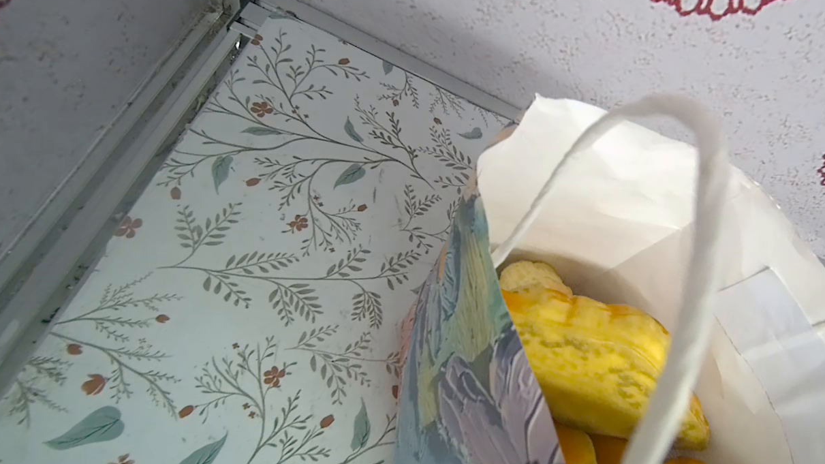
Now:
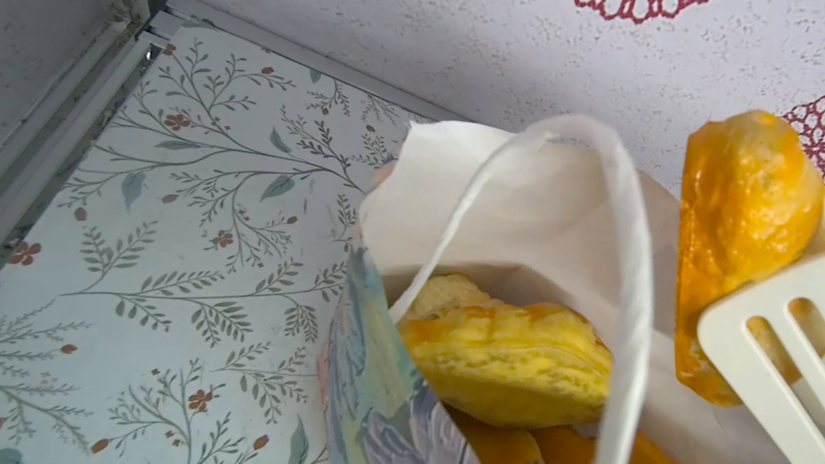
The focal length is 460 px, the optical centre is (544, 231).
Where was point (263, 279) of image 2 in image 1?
[334, 263]
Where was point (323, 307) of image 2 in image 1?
[388, 294]
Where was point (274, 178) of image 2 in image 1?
[347, 166]
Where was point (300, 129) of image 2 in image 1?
[371, 120]
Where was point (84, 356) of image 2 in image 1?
[175, 326]
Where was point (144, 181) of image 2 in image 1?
[231, 164]
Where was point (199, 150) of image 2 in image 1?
[281, 137]
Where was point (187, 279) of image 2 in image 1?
[266, 259]
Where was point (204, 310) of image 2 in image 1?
[280, 290]
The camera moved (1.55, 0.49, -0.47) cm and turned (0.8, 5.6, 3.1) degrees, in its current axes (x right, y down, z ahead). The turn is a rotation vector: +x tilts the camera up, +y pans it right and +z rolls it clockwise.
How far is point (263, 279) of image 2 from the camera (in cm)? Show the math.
In image 1: (334, 263)
Lens distortion: small
Without the rotation = (334, 263) rotated by (-0.8, -5.6, -3.1) degrees = (279, 284)
Shift in x = 279 - 263 = 16 px
Pixels from centre = 279 - 544 = -265 px
Depth = (focal length * move right - pixels from centre * move ahead) / shift = (460 * 1.55 - (-265) * (-0.47)) / 16 = (713 - 124.55) / 16 = 588.45 / 16 = 36.8 cm
